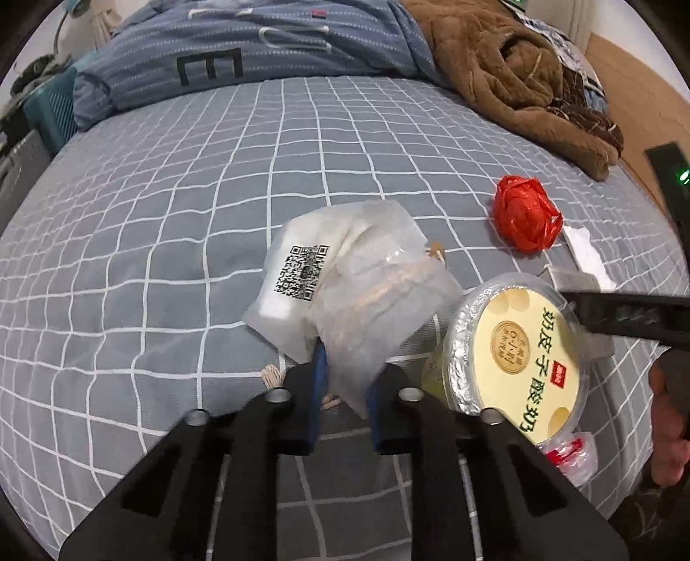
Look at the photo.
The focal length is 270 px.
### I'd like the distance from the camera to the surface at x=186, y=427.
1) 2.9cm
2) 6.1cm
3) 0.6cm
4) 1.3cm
2)

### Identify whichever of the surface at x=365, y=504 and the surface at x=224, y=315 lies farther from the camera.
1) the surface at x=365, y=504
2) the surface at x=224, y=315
2)

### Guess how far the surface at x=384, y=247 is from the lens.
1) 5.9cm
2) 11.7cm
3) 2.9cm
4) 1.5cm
2)

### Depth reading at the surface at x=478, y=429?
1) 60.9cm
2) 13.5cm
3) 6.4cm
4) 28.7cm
3)

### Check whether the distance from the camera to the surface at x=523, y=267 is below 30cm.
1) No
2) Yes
2)

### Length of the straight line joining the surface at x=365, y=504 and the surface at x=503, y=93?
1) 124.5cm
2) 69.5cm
2)

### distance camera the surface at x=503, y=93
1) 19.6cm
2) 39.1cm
2)

